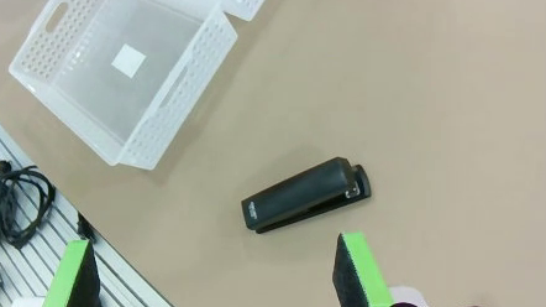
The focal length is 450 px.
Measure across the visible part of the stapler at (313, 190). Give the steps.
Real size: about 12.1 cm
Edges: (244, 215), (365, 173)
Apparent size = sqrt((365 - 244)^2 + (215 - 173)^2) = 128 px
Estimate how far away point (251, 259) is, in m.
0.44
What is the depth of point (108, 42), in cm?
64.1
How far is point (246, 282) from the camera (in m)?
0.43
